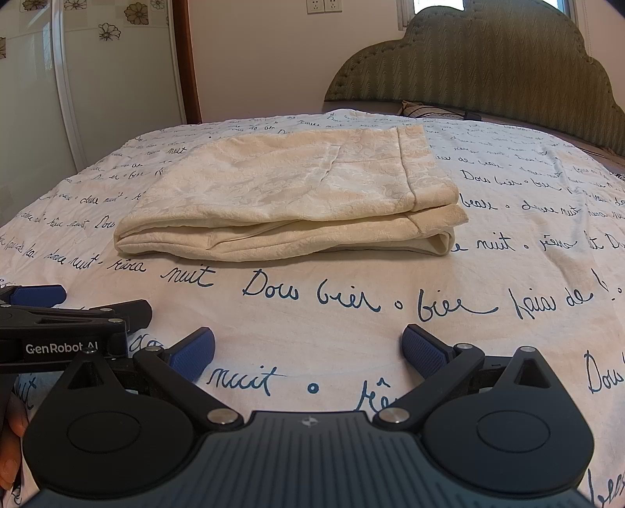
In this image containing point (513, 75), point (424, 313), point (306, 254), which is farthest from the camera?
point (513, 75)

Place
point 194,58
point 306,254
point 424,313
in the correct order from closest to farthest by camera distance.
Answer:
point 424,313, point 306,254, point 194,58

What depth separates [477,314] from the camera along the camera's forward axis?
14.8 cm

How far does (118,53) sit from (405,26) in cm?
135.8

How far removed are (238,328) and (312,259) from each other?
0.225 feet

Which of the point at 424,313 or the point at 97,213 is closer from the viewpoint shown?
the point at 424,313

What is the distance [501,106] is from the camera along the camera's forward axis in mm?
1148

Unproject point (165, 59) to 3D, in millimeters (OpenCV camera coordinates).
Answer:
(-771, -1080, 1130)

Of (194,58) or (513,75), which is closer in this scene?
(513,75)

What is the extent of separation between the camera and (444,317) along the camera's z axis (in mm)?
150

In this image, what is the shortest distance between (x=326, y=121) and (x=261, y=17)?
114.9 cm

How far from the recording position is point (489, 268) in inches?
6.97

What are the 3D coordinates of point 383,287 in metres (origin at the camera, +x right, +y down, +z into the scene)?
(0.043, 0.014, 0.171)

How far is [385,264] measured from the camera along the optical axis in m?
0.19

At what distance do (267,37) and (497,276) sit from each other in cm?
159.9

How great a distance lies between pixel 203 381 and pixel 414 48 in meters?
1.56

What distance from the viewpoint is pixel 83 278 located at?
19.5 centimetres

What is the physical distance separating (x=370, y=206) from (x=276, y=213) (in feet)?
0.20

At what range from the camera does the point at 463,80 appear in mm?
1123

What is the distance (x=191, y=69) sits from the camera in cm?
129.0

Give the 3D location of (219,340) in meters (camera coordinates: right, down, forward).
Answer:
(-0.049, 0.041, 0.147)

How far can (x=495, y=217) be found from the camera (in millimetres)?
229

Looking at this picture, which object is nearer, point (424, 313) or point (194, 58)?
point (424, 313)
